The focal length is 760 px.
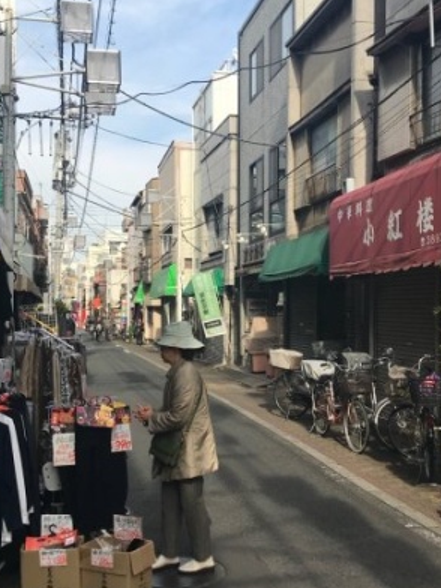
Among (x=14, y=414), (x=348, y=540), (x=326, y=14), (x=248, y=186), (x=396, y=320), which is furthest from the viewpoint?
(x=248, y=186)

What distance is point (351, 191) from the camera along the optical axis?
14322 mm

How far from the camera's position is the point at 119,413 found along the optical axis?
578 centimetres

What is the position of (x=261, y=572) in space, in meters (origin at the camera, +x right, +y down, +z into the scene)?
(0.32, 2.15, 5.79)

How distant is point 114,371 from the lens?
25.9m

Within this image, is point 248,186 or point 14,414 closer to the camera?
point 14,414

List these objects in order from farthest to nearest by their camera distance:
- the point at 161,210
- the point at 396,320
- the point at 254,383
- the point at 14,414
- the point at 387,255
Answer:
the point at 161,210, the point at 254,383, the point at 396,320, the point at 387,255, the point at 14,414

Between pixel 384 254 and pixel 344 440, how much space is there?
2975mm

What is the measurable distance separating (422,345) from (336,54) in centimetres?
810

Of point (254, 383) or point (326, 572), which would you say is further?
point (254, 383)

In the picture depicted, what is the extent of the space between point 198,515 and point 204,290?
21824mm

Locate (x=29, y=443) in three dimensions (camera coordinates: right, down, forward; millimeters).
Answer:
(-1435, 1121, 5639)

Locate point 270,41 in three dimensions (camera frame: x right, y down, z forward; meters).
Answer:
(1.51, -7.57, 22.82)

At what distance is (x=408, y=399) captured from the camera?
33.3 ft

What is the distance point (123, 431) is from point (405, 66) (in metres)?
9.76

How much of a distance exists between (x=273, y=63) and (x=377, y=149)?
8996 mm

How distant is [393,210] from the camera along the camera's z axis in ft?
37.3

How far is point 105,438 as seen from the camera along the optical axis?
19.0 feet

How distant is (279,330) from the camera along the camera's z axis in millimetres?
23644

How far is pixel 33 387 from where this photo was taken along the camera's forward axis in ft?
23.9

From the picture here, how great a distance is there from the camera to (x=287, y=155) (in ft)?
68.0

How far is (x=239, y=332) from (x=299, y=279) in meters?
6.91

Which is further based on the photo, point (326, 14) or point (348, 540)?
point (326, 14)
